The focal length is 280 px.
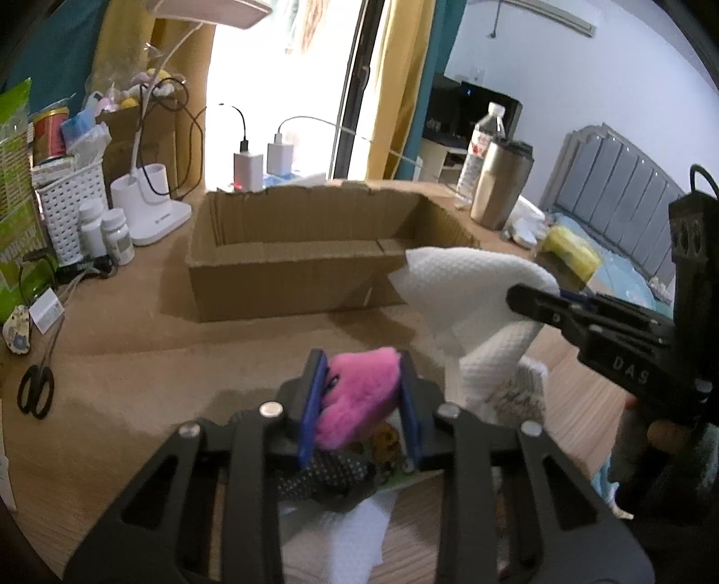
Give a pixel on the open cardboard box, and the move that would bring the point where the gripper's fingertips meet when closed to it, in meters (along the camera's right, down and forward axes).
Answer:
[288, 279], offset (-0.050, -0.043, 0.067)

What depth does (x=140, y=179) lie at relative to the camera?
0.253 m

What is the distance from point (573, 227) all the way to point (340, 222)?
1.782 meters

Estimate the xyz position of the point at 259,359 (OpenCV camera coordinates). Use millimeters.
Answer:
(-75, 53, 198)

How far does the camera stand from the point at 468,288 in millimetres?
175

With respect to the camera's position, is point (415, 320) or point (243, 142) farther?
point (243, 142)

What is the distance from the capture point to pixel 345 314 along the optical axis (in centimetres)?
25.0

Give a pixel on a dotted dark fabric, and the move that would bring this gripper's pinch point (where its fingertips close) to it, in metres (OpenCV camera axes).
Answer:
(328, 472), offset (-0.013, 0.048, -0.026)

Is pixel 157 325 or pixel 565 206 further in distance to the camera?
pixel 565 206

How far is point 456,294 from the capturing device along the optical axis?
18.1 cm

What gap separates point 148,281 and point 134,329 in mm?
65

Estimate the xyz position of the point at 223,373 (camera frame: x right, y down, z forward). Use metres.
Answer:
(-0.099, 0.062, 0.181)

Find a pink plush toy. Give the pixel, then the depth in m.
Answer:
(360,389), 0.098 m

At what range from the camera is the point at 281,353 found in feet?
0.676

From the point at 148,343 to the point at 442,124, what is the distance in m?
1.939

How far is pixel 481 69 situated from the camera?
55.06 inches

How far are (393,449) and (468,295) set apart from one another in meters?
0.110

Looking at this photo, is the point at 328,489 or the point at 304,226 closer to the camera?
the point at 328,489

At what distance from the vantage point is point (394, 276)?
21.1 cm

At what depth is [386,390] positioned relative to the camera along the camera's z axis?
9.9cm

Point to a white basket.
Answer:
[68, 211]
